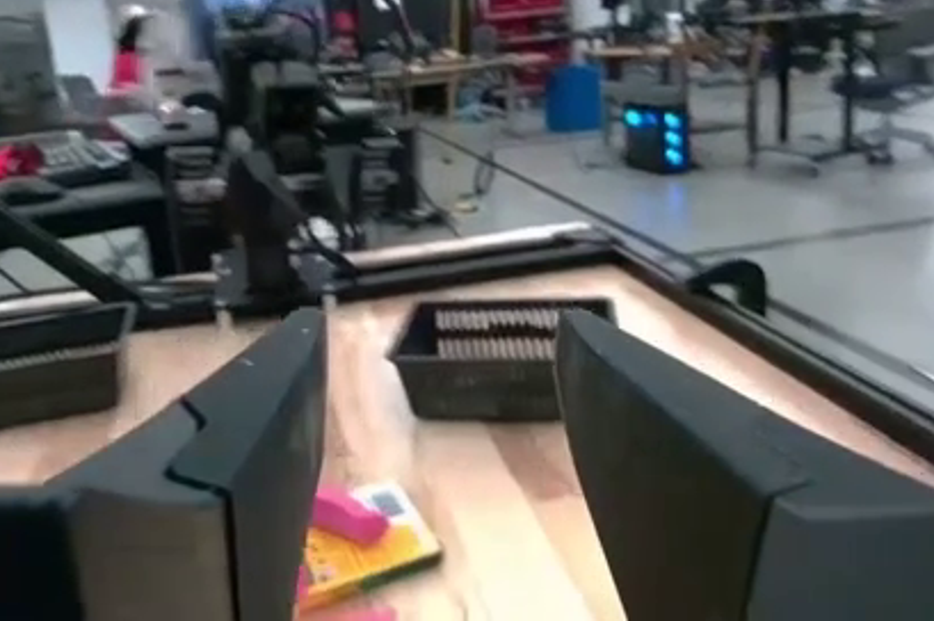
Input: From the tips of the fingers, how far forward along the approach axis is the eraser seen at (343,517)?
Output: about 21.1 cm
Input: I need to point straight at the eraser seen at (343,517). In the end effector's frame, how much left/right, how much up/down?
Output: left: 2.7 cm and down: 22.7 cm
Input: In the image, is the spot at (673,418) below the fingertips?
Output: yes
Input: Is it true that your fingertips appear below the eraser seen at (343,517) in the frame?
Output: no
